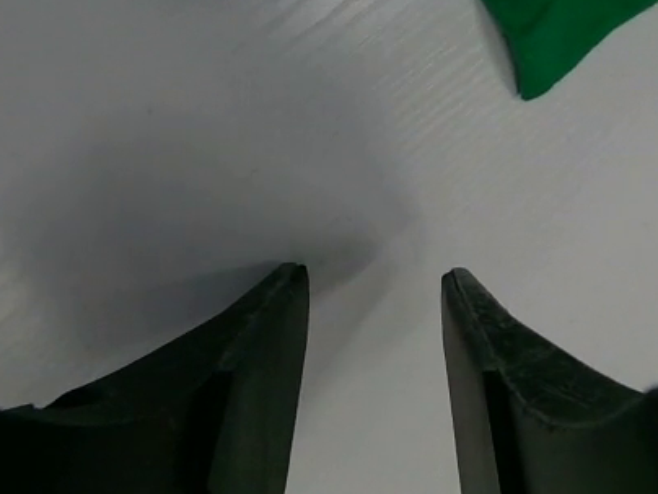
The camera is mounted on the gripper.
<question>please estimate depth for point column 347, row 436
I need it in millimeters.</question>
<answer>188</answer>
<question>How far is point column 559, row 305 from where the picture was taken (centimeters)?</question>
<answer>20.4</answer>
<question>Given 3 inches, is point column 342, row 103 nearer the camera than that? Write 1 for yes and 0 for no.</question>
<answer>0</answer>
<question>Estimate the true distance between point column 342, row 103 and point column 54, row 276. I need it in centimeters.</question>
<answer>6.6</answer>
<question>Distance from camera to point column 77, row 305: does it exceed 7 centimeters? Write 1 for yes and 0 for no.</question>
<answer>1</answer>
